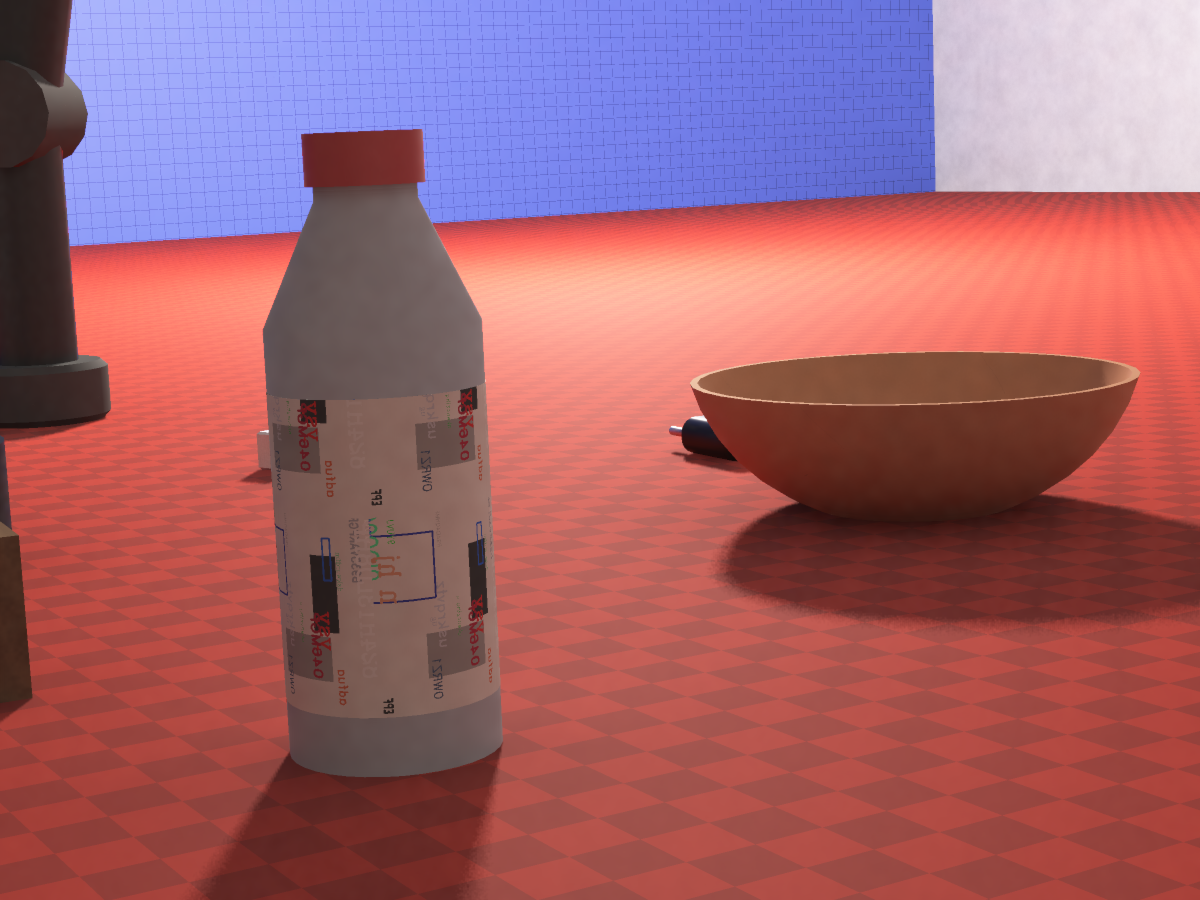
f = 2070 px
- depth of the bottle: 19.6 in
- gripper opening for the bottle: 2.1 in
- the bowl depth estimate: 29.8 in
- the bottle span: 6.2 in
